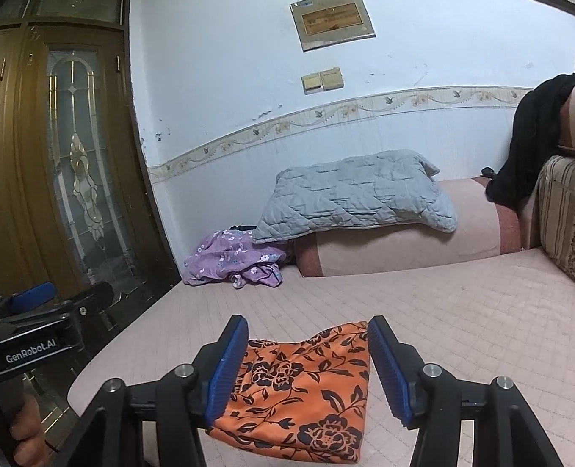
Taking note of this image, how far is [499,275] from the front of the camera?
53.2 centimetres

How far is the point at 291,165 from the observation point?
1.10m

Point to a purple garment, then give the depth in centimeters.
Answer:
[233, 260], 86.0 centimeters

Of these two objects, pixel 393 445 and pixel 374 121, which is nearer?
pixel 393 445

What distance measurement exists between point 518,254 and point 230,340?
0.91 metres

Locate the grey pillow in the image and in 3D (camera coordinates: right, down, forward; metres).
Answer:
(355, 197), at (0.196, -0.106, 0.736)

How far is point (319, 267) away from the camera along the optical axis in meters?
0.84

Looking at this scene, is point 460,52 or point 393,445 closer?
point 393,445

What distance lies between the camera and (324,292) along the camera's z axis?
2.305 ft

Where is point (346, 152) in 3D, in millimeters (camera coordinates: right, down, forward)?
(237, -333, 1009)

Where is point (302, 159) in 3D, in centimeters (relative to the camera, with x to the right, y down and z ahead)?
(6.3, -31.5, 107.9)

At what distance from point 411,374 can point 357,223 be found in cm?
67.5

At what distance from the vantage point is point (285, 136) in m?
1.07

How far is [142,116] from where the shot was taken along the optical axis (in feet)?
3.93

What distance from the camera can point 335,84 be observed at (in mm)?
942

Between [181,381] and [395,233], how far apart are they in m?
0.75

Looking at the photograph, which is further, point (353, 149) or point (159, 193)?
point (159, 193)

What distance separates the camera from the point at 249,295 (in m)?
0.77

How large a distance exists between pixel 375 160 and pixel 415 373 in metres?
0.88
